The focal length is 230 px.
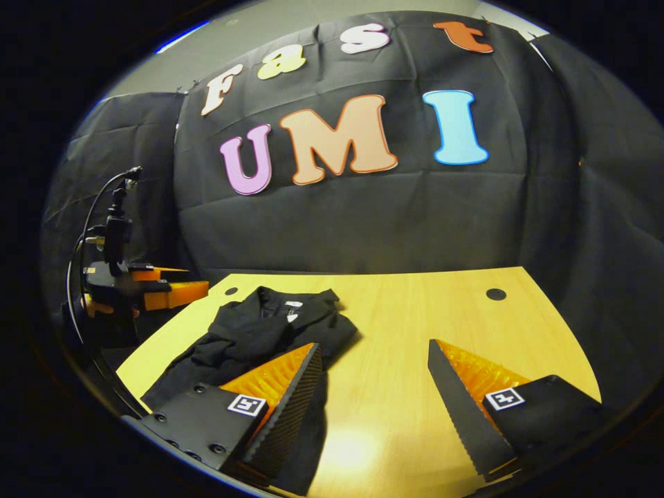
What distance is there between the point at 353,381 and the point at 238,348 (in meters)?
0.277

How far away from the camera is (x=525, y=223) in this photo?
1.693 ft

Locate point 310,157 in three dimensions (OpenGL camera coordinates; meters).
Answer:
(-0.078, 0.346, -0.703)

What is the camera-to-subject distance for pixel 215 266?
108.2 cm

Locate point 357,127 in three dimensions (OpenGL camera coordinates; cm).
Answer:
(6.1, 42.6, -61.0)

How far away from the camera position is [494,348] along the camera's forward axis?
0.953 ft

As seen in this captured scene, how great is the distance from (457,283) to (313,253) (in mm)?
509

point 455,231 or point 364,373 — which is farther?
point 455,231

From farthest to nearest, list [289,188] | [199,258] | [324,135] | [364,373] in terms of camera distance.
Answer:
[199,258], [289,188], [324,135], [364,373]

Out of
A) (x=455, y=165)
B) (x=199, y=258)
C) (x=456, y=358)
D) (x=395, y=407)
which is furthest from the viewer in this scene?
(x=199, y=258)

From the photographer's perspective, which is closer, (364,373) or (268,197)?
(364,373)

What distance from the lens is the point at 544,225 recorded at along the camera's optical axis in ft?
1.595

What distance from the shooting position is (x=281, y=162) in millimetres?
752

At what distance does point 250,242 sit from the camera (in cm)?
93.5

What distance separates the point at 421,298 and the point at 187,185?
118.3cm

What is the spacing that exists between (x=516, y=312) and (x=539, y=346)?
0.121 metres

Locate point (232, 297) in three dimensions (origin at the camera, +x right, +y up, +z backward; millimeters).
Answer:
(-350, -179, -722)

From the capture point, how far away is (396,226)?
0.690 metres

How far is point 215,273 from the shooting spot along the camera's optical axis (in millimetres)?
1102

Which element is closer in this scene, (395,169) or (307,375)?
(307,375)

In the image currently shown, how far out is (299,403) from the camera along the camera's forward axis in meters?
0.086

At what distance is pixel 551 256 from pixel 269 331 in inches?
35.60

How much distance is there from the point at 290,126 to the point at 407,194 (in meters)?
0.480
